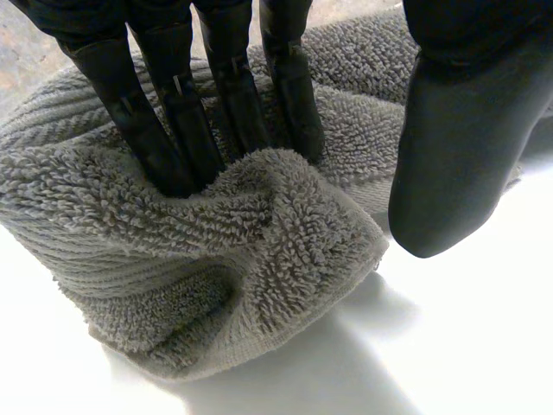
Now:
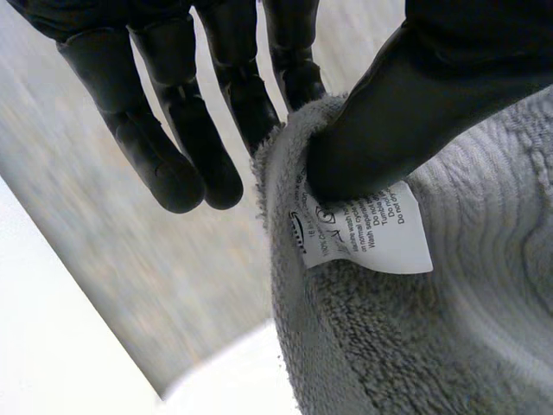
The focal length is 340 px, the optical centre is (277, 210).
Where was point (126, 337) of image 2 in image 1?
out of view
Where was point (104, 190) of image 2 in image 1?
out of view
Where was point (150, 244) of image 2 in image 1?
out of view
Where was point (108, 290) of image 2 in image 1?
out of view
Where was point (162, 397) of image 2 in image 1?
out of view
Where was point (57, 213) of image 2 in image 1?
out of view
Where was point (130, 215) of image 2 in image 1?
out of view
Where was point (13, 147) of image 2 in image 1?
out of view
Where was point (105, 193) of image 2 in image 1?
out of view
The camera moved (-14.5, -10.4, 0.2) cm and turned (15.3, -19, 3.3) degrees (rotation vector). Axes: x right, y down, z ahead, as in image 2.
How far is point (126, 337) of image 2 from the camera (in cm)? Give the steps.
In image 1: out of view, so can't triangulate
Estimated depth: about 60.8 cm
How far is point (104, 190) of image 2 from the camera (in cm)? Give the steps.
In image 1: out of view, so can't triangulate
Estimated depth: about 57.4 cm
